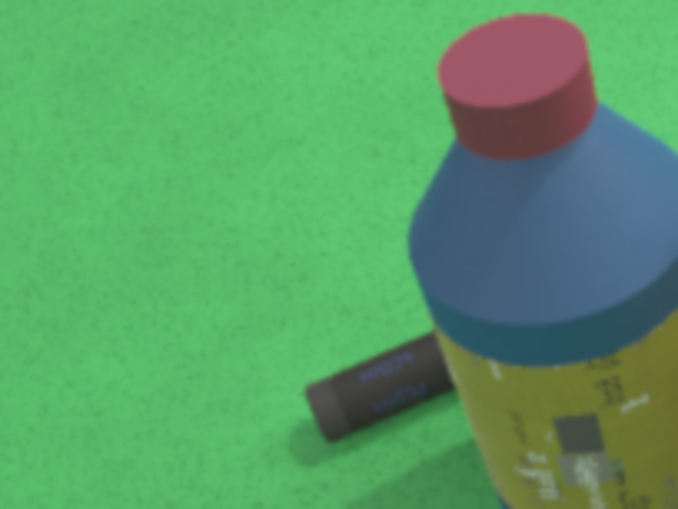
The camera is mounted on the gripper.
Q1. Which one is closer to the lens, the bottle at 573,301 or the marker at 380,387, in this image?
A1. the bottle

Q2. Which one is closer to the lens, the spot at 646,307 or the spot at 626,81, in this image?
A2. the spot at 646,307

Q3. Tell me the distance between the bottle at 573,301 and the marker at 380,387. I need it in mm.
A3. 119 millimeters

Q4. How far is the spot at 626,81 from the spot at 643,231 (mm)?
A4. 216 millimeters

